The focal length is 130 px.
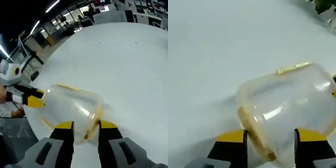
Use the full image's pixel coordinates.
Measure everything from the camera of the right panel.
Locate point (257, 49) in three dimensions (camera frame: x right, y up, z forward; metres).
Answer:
(0.012, 0.073, 0.263)

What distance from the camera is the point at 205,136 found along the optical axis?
0.511ft

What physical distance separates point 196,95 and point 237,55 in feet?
0.360

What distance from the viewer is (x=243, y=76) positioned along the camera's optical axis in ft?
0.726

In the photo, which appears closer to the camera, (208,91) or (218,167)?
(218,167)

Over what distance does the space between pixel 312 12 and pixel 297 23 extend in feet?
0.965

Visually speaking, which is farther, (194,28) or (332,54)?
(332,54)

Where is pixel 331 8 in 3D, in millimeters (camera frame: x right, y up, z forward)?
(393, 385, 461)

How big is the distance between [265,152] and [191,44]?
0.684 feet

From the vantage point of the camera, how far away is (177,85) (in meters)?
0.170

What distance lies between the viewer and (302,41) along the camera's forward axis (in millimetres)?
350

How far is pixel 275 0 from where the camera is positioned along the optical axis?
1.423 feet

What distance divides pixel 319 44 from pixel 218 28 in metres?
0.351

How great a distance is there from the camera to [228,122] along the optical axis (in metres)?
0.178

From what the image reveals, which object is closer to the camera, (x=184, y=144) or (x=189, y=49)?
(x=184, y=144)

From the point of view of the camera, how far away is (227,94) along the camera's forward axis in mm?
197

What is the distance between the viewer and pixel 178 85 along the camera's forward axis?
6.74 inches
